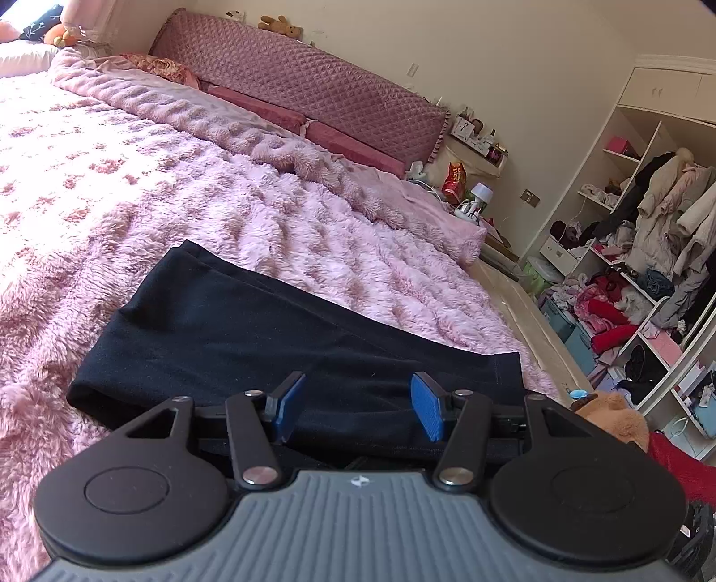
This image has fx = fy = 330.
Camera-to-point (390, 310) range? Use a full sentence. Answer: The distance between the lens and point (390, 310) is 0.44 metres.
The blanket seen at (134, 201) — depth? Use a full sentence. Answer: From where the picture was taken, the blanket seen at (134, 201) is about 0.35 metres away.
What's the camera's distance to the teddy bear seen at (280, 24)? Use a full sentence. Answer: The camera's distance to the teddy bear seen at (280, 24) comes out to 1.56 metres.
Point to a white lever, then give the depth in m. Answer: There isn't a white lever in this view.
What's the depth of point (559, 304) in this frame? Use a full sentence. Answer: The distance from the camera to point (559, 304) is 1.96 metres.
